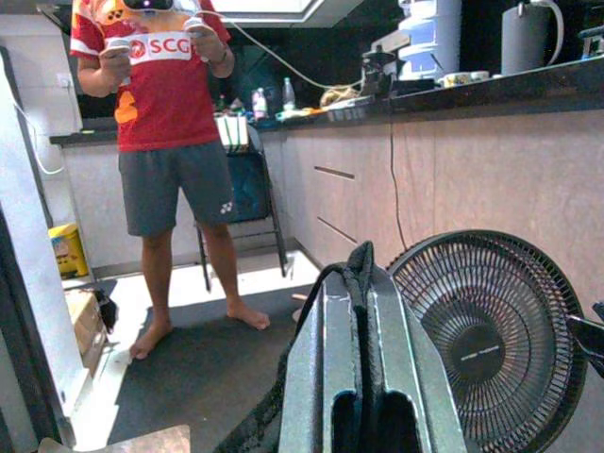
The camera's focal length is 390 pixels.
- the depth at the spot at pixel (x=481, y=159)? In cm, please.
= 73.8
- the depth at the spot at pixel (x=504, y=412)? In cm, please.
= 52.1
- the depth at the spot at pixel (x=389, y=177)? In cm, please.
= 109.4
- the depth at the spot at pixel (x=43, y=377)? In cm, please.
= 88.3
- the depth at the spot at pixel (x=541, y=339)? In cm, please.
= 53.7
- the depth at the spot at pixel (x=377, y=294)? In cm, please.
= 8.9
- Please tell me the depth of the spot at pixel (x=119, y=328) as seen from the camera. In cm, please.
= 145.5
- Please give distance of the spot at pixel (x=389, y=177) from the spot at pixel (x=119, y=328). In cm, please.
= 113.8
